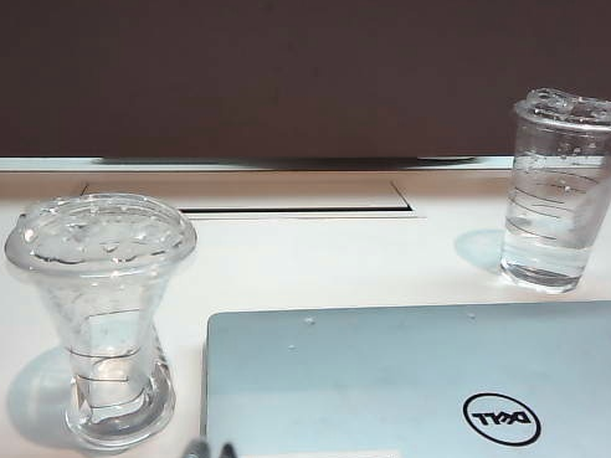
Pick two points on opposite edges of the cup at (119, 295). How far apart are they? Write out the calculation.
Real span: about 14.4 cm
Edge pixels: (83, 196), (166, 425)
Apparent span = sqrt((166 - 83)^2 + (425 - 196)^2) = 244 px
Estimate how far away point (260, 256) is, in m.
0.54
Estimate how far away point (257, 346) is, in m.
0.38
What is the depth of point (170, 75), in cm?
68.9
